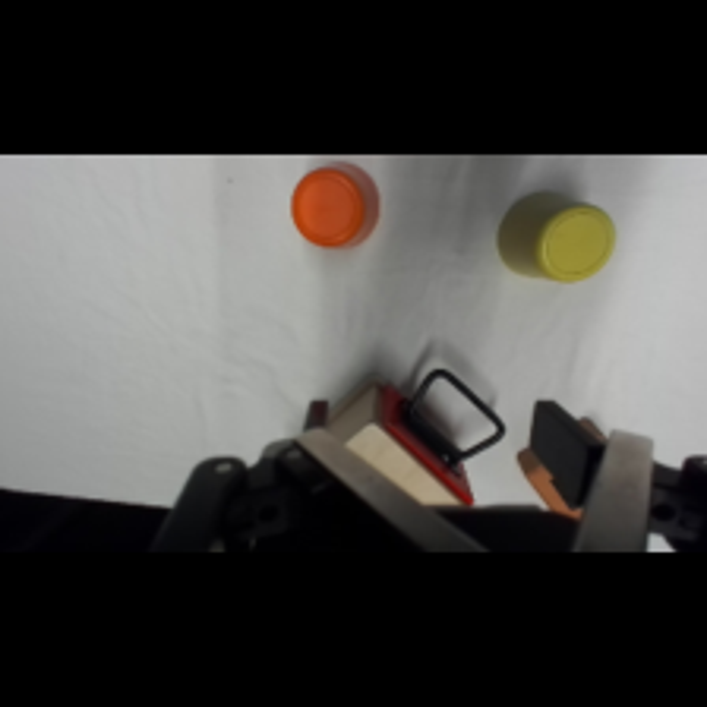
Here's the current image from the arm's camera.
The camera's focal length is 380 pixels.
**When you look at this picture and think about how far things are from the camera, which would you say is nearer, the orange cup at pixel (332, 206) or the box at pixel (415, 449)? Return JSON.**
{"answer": "orange cup"}

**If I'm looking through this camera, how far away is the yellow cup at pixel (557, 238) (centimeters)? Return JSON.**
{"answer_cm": 29.1}

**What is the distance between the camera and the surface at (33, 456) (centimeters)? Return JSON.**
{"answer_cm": 51.1}

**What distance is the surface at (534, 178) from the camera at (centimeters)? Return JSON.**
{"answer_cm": 34.8}

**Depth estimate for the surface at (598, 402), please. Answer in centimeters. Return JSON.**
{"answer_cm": 42.0}

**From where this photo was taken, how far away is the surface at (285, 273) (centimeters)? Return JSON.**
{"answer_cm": 39.8}

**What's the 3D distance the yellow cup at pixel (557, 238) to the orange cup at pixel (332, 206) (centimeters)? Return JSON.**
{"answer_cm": 17.3}

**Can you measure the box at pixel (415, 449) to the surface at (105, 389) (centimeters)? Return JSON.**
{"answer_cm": 38.1}

